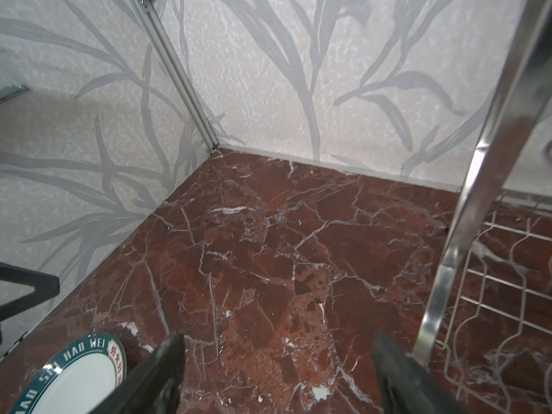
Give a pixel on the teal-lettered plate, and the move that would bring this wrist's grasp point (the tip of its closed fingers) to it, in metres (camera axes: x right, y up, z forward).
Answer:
(71, 380), offset (-0.335, -0.212, 0.282)

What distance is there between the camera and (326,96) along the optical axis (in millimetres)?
475

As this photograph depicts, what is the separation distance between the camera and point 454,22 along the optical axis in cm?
30.6

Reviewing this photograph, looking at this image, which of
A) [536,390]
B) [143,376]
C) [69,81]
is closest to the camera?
[143,376]

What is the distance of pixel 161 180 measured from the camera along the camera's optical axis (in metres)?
0.706

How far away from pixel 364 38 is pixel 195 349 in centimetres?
53.1

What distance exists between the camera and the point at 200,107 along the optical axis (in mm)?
723

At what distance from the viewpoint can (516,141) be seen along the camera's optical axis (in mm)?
111

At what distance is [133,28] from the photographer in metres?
0.563

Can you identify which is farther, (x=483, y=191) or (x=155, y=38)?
(x=155, y=38)

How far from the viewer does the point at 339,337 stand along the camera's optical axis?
0.319 m

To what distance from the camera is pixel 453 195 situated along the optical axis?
1.344 feet

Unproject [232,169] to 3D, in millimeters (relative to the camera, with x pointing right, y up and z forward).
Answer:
(-121, 97, 650)

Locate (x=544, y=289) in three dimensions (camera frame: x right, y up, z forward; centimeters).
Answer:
(33.9, -9.7, 29.1)

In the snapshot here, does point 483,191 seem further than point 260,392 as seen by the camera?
No

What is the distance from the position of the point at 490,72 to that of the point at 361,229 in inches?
10.66

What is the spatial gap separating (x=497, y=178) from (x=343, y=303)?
266mm

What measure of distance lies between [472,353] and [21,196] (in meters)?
0.808
